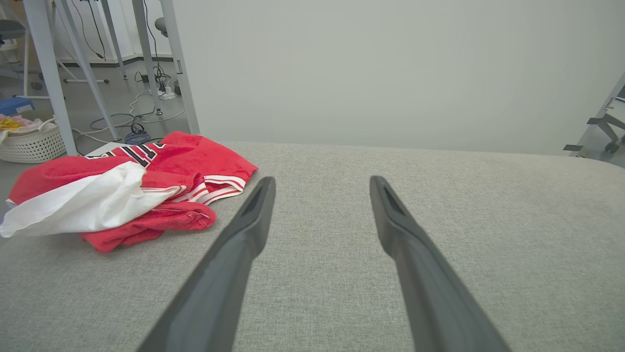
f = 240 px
How far apart are the spot at pixel column 157, row 296 and the garment at pixel column 161, row 181 in real space, point to point, in cm? Format: JSON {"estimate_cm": 11.8}
Which has more distance from the camera: the garment at pixel column 161, row 181 or the spot at pixel column 264, row 321? Format: JSON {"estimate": "garment at pixel column 161, row 181"}
Taking depth into account, what's the distance between the spot at pixel column 160, row 232 and the spot at pixel column 189, row 113, in cm? Format: JSON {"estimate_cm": 53.0}
Which of the spot at pixel column 212, row 197 or the spot at pixel column 160, row 232 is the shorter distance from the camera? Format: JSON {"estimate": "spot at pixel column 160, row 232"}
Now determine: the spot at pixel column 157, row 296 or the spot at pixel column 575, row 232, which is farther from the camera? Format: JSON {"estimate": "spot at pixel column 575, row 232"}
Give me the depth of the spot at pixel column 278, row 31. Give it in cm. Format: JSON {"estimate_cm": 56.0}
